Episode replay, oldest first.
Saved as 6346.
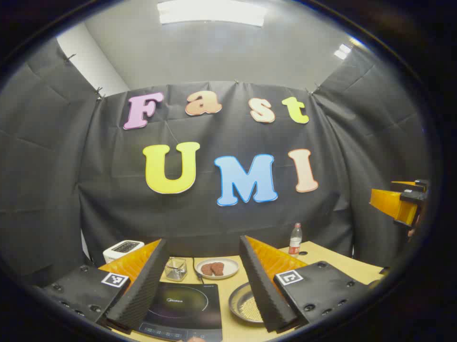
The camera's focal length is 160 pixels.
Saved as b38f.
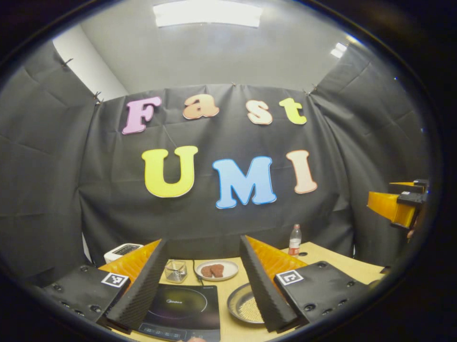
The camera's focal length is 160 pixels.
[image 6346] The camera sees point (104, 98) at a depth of 93 centimetres.
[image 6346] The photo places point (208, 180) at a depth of 91 centimetres.
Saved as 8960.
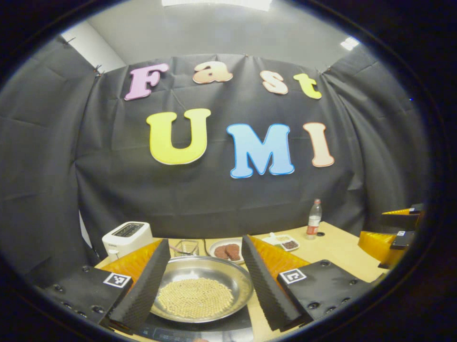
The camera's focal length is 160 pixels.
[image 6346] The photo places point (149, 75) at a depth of 204 centimetres.
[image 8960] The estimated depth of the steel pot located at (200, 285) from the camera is 32 centimetres.
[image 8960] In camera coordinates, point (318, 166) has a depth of 90 centimetres.
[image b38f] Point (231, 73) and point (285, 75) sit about 105 centimetres from each other.
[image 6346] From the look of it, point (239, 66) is 209 centimetres from the camera.
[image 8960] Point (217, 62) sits 89 centimetres from the camera.
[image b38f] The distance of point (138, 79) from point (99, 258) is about 321 centimetres.
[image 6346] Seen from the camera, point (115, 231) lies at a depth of 70 centimetres.
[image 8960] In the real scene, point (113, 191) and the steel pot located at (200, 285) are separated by 73 centimetres, point to point.
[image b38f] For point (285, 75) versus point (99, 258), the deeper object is point (285, 75).
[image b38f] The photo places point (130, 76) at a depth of 189 centimetres.
